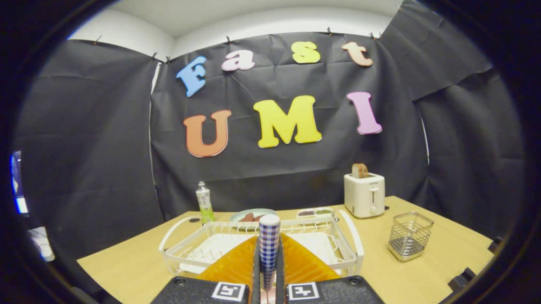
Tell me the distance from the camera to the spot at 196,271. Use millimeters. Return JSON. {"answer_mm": 247}
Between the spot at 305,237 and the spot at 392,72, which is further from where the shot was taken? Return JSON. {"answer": "spot at 392,72"}
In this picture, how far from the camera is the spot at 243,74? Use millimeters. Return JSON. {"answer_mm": 976}
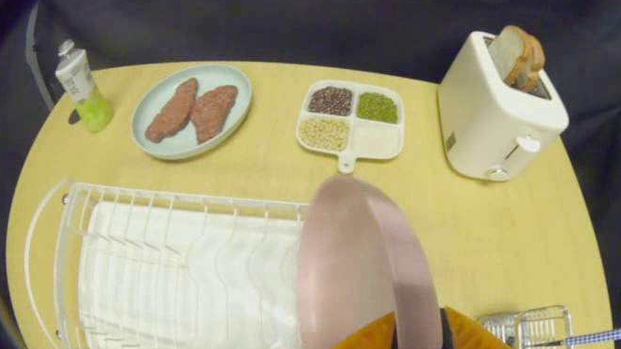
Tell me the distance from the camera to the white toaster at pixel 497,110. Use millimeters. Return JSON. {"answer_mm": 302}
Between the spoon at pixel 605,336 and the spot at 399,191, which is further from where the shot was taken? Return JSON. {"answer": "spot at 399,191"}
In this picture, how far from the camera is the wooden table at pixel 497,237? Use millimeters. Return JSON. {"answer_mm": 362}
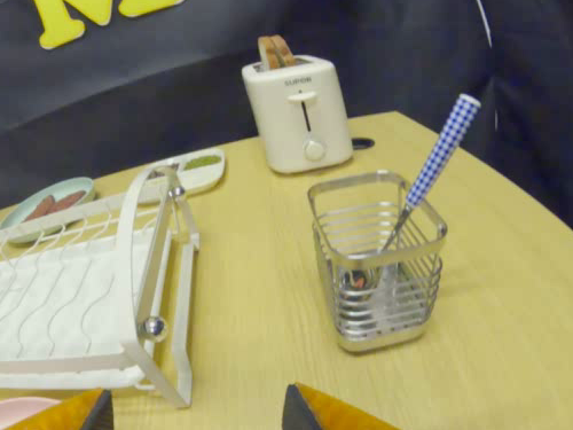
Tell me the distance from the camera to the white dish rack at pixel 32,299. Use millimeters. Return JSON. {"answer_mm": 327}
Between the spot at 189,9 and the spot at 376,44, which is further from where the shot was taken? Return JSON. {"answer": "spot at 376,44"}
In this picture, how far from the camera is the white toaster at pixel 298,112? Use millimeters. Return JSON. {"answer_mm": 470}
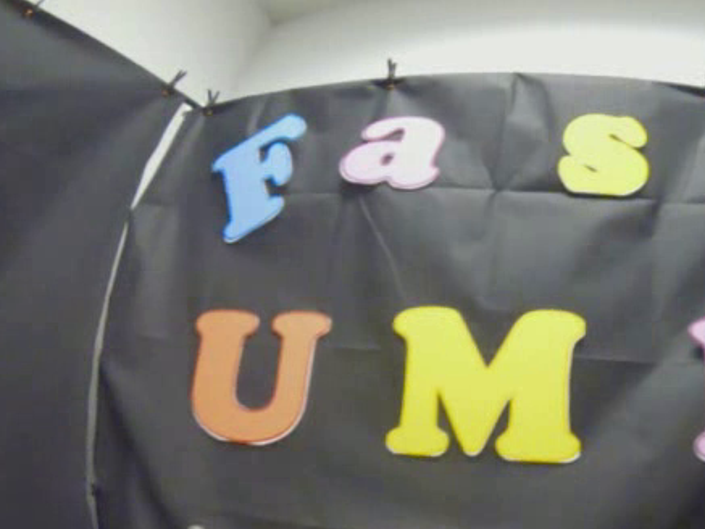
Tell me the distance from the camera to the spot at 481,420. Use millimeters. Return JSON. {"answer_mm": 831}
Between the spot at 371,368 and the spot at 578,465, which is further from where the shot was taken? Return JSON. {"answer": "spot at 371,368"}
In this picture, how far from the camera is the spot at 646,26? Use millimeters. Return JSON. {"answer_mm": 1210}
